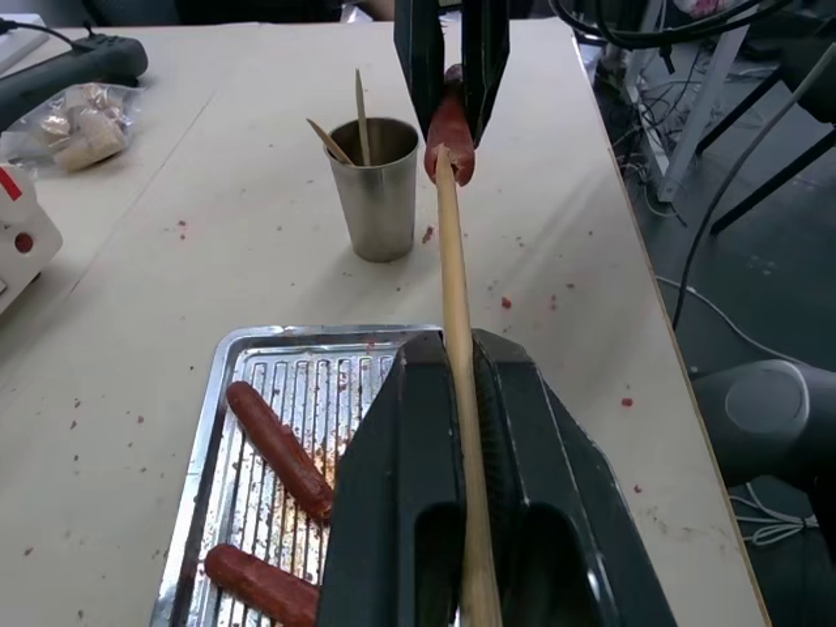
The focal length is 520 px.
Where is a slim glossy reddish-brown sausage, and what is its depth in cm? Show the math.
Location: (274, 440)
Edges: (267, 461), (296, 439)
Apparent size = sqrt((296 - 267)^2 + (461 - 439)^2) = 36 px
Real size ≈ 1.7 cm
Distance from the camera = focal length * real size / apparent size = 520 * 1.7 / 36 = 24.6 cm
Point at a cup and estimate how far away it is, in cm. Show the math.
Location: (375, 192)
Edges: (371, 118), (371, 260)
Apparent size = 260 - 118 = 142 px
Real size ≈ 9.3 cm
Distance from the camera = focal length * real size / apparent size = 520 * 9.3 / 142 = 34.1 cm
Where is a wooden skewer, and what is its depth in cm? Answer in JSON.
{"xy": [480, 594], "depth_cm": 6.3}
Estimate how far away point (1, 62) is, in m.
0.564
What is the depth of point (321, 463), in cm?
25.4
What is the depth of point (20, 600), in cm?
22.3
